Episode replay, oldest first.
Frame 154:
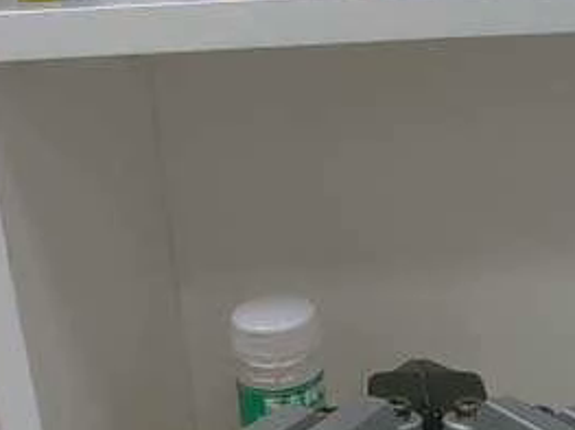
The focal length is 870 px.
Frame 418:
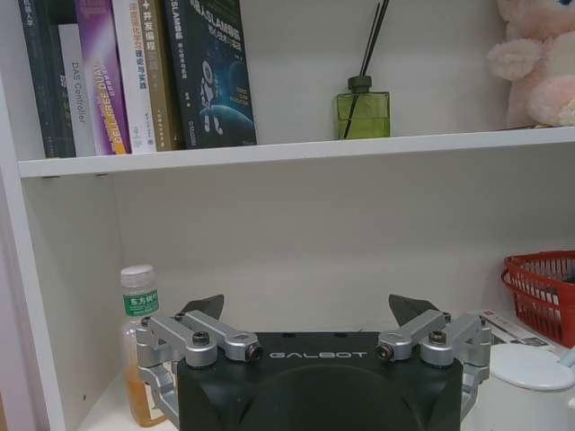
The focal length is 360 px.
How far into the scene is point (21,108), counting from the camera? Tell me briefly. 39.6 cm or so.
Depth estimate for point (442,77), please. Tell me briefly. Looks like 63.9 cm.
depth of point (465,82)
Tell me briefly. Its depth is about 64.2 cm.
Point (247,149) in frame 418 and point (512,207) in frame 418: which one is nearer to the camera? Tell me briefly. Point (247,149) in frame 418 is nearer the lens.
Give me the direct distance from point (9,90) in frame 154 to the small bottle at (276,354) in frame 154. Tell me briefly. It's about 15.7 cm.
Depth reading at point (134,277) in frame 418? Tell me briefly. 43.6 cm or so.
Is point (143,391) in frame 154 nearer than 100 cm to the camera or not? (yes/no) Yes
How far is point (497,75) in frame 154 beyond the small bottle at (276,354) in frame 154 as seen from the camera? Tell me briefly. That's about 16.3 cm.
